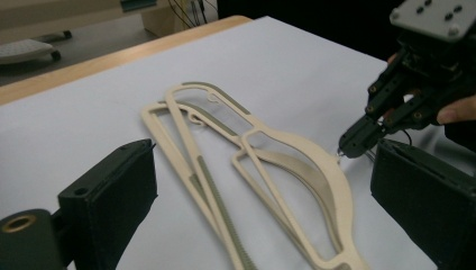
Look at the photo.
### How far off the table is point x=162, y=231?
around 0.0 cm

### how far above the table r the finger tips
around 13.8 cm

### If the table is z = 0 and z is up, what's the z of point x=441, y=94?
around 11.0 cm

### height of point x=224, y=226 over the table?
around 0.0 cm

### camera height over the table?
around 22.3 cm

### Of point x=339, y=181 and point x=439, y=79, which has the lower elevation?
point x=339, y=181

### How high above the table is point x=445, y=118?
around 9.7 cm

